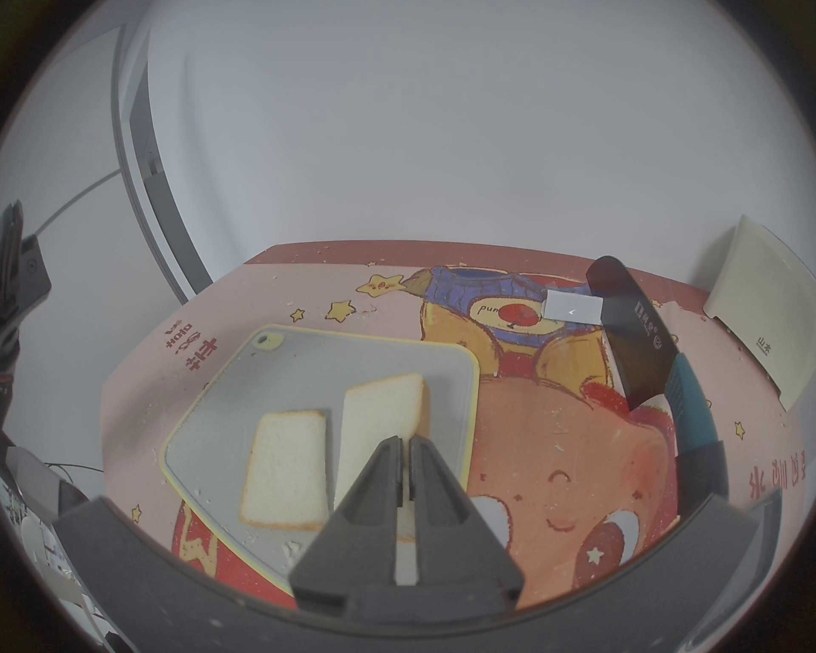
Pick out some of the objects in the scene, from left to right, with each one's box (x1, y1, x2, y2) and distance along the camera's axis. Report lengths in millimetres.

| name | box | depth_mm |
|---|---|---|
| grey cutting board | [162, 325, 479, 591] | 194 |
| white bread slice | [239, 411, 329, 530] | 104 |

